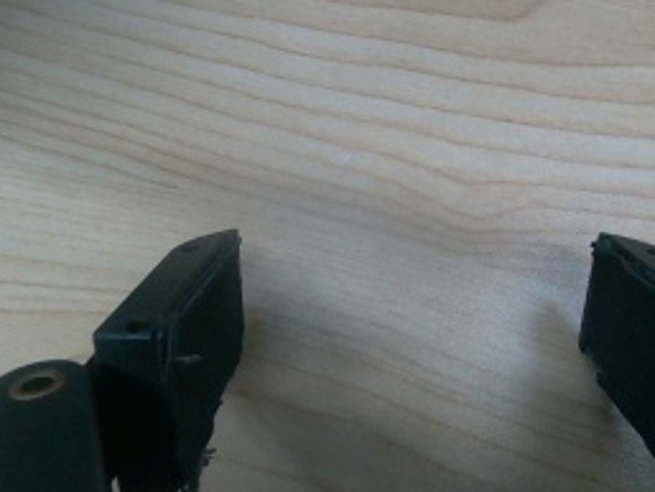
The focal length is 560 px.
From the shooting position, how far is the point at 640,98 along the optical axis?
13.2cm

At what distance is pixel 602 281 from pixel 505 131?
0.055 metres

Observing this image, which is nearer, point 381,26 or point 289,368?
point 289,368

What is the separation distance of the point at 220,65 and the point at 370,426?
9.6 cm

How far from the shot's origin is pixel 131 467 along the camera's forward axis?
69 mm

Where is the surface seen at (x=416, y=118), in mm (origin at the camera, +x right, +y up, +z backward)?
(22, 31, -132)

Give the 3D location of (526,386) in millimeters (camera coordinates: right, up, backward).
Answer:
(38, -27, -103)

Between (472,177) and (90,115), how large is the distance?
93mm

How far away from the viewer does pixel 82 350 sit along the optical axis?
4.35 inches

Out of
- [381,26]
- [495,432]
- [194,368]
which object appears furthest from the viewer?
[381,26]

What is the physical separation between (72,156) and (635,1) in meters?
0.153

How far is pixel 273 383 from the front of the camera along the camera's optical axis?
0.106 meters

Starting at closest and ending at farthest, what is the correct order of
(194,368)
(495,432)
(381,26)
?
1. (194,368)
2. (495,432)
3. (381,26)

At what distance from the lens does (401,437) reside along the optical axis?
10.0 centimetres

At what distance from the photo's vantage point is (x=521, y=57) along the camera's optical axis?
0.140 meters

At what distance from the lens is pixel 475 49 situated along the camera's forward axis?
142mm

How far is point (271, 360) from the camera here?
0.354 feet

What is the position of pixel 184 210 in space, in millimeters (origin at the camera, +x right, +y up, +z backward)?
(-31, 8, -124)

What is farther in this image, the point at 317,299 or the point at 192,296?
the point at 317,299

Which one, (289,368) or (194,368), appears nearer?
(194,368)

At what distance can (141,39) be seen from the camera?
0.488 feet

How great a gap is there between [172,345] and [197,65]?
98mm
